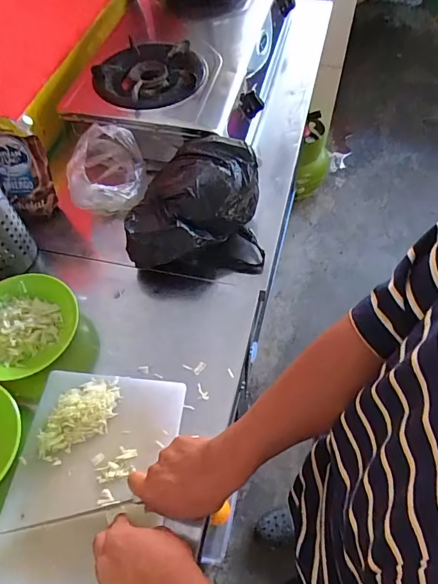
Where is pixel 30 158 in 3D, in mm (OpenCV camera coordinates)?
(-313, -221, 713)

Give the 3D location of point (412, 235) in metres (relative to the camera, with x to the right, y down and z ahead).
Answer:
(0.786, -0.228, 1.695)

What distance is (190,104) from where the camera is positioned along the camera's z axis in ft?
2.672

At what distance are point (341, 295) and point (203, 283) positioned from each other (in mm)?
978

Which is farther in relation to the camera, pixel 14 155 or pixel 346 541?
pixel 14 155

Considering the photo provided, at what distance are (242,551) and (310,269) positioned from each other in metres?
0.990

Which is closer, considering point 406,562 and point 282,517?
point 406,562

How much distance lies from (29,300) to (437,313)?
57.4cm

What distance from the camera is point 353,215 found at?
1778 mm

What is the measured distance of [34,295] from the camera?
669mm

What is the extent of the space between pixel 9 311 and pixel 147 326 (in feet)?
0.683

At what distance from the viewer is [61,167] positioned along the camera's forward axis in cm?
95.6

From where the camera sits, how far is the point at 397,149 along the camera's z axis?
1999mm

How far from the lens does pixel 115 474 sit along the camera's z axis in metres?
0.542

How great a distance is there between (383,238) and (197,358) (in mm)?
1307

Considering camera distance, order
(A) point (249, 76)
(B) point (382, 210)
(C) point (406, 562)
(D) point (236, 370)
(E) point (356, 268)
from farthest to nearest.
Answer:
(B) point (382, 210)
(E) point (356, 268)
(A) point (249, 76)
(D) point (236, 370)
(C) point (406, 562)

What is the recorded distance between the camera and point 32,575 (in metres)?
0.483

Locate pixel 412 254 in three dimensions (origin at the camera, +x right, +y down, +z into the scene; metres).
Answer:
(0.172, -0.033, 0.370)

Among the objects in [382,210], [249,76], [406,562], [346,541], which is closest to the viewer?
[406,562]

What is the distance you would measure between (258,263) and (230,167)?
164 mm

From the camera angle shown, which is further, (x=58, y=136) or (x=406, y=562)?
(x=58, y=136)

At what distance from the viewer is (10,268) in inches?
27.75

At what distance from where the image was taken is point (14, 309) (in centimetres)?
64.4
